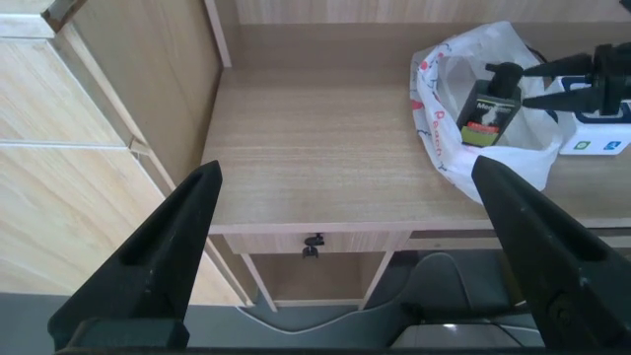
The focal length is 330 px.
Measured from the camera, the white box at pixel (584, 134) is 45.5 cm away.
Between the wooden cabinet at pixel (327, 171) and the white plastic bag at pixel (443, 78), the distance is 28.5 cm.
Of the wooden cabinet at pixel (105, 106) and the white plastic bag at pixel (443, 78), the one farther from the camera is the white plastic bag.
